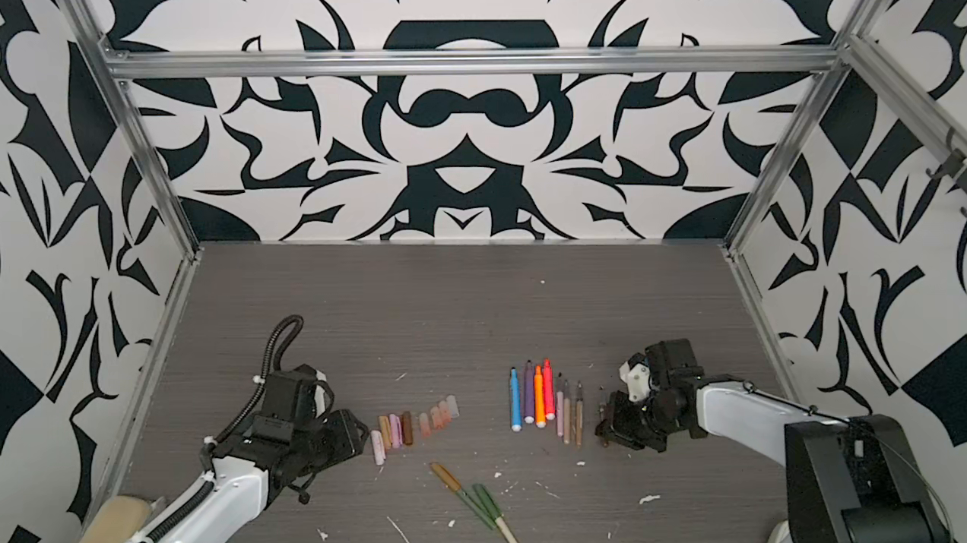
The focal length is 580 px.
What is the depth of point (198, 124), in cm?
105.5
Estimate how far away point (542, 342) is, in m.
1.085
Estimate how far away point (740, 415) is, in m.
0.622
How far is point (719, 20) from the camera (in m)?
0.914
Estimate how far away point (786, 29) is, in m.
0.929
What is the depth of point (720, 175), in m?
1.140
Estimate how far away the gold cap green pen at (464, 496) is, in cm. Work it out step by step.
Edges: (431, 464), (496, 528)
Real size ≈ 13.5 cm
Size in pixels = √((496 − 431)² + (528 − 464)²) = 91 px
Distance = focal length × real size / size in pixels = 580 × 13.5 / 91 = 86.0 cm
